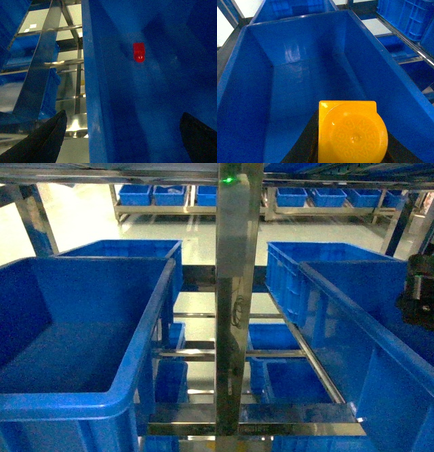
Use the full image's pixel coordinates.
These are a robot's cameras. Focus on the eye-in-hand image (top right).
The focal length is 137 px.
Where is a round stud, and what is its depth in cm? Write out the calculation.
Position in the image: (352, 134)
Edges: (318, 131), (387, 131)
Apparent size = 387 − 318 = 69 px
True size ≈ 3.3 cm
Depth = focal length × true size ÷ apparent size = 137 × 3.3 ÷ 69 = 6.6 cm
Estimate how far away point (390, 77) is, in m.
0.274
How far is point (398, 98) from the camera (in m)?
0.259
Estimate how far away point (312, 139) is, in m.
0.064
